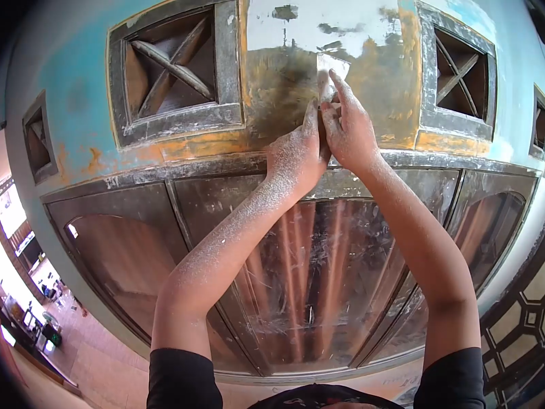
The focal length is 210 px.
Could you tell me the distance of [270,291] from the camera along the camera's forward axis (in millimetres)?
923

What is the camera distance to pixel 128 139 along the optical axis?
0.369 m

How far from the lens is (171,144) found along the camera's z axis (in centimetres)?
37.8

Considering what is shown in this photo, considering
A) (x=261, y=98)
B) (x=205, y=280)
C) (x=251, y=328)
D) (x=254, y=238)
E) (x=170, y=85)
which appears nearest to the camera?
(x=205, y=280)

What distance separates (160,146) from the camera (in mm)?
379

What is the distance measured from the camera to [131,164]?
0.402 meters

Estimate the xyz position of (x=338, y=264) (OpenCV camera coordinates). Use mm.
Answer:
(268, 246, 800)

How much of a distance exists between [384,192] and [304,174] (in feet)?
0.371

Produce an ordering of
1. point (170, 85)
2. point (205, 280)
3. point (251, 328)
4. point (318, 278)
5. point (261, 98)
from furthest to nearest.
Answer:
point (318, 278), point (251, 328), point (170, 85), point (261, 98), point (205, 280)

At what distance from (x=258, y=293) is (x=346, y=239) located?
0.484 metres

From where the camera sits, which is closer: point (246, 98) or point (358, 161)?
point (358, 161)

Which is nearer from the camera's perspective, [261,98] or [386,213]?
[386,213]

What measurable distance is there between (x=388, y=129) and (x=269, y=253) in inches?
24.62

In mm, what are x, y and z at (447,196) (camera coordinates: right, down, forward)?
(475, -23, 426)

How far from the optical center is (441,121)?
1.070ft

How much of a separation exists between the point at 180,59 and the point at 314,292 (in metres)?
1.022

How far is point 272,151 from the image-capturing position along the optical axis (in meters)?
0.307

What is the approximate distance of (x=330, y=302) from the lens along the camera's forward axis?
0.935m

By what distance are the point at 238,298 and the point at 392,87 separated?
72.1 centimetres

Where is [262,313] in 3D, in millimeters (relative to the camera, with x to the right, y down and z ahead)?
(-61, 575, 998)

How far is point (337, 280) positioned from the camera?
2.794ft

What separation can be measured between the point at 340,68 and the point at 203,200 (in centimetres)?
38.2

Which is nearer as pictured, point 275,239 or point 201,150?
point 201,150
